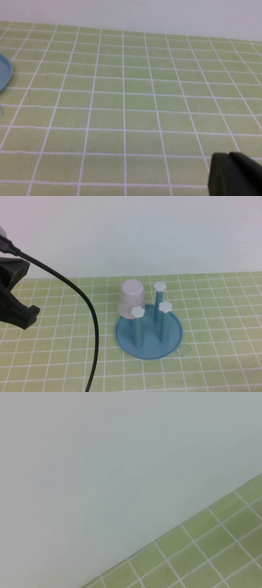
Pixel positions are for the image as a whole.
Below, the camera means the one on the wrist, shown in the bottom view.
The camera sees point (118, 524) at a depth of twenty-one inches.
From the camera's viewpoint, the farther of point (26, 404) and point (159, 533) is point (159, 533).
The distance between the camera and point (79, 540) comes out to twenty inches.
Looking through the camera, point (68, 550) is about twenty-one inches away.
The distance from the camera to point (45, 472) is eighteen inches.
From the lens, point (61, 517) is about nineteen inches away.
